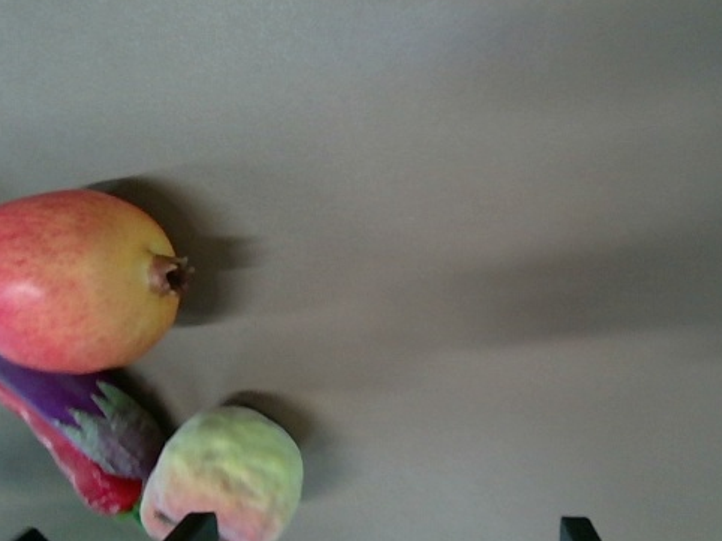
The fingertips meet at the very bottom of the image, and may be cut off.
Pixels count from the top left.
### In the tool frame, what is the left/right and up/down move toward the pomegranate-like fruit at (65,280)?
124 mm left; 68 mm up

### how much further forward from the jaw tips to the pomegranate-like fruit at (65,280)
57 mm

